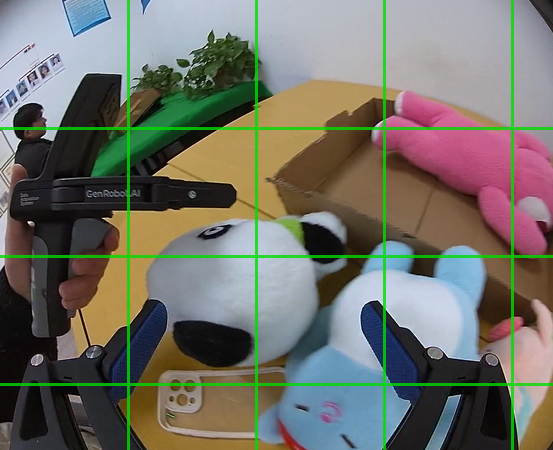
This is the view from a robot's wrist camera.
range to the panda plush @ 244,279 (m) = 0.146
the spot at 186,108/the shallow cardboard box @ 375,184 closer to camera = shallow cardboard box @ 375,184
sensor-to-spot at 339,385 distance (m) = 0.121
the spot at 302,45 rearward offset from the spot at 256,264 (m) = 0.683
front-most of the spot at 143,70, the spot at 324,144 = spot at 324,144
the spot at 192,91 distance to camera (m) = 1.118
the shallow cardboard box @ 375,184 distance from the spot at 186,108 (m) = 1.110
